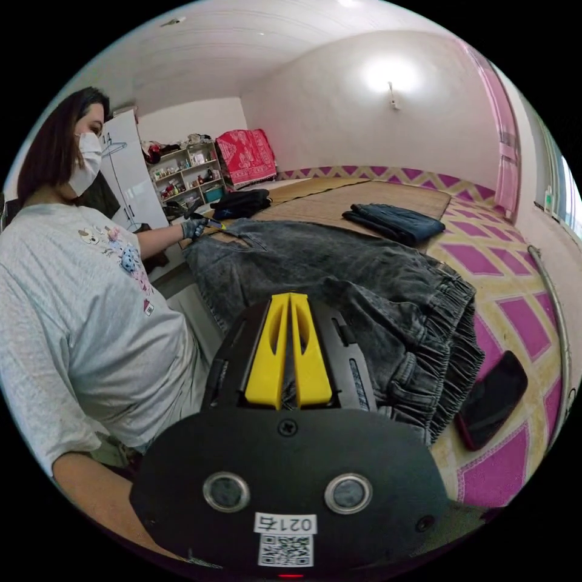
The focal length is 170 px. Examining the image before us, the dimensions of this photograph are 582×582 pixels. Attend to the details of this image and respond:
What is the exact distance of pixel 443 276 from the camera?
1.023ft

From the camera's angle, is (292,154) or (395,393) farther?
(292,154)

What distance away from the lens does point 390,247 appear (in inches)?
17.58

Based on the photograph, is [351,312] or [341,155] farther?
[341,155]

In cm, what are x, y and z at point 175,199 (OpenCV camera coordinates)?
(-207.4, -168.3, 233.1)

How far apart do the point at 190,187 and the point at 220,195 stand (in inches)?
23.24

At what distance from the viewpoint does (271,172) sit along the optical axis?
111.99 inches

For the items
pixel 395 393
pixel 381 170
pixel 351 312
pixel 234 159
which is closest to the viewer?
pixel 395 393

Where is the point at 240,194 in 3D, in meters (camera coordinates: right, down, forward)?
(-0.362, -0.693, 1.031)

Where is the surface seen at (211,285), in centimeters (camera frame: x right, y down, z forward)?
(-23.6, -2.7, 46.6)

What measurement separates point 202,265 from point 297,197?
3.246ft

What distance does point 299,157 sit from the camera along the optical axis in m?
2.384

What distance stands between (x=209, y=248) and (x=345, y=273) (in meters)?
0.559

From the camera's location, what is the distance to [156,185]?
6.579ft

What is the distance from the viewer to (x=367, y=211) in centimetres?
61.2

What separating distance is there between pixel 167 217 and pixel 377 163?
3.103m

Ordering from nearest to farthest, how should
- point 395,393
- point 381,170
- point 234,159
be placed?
1. point 395,393
2. point 381,170
3. point 234,159

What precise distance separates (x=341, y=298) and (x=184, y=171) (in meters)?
3.551

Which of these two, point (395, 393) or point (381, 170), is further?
point (381, 170)

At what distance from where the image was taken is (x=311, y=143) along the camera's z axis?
6.789ft

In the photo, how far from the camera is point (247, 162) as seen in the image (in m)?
2.512

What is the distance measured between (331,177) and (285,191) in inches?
44.98

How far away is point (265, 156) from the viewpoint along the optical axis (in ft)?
8.662
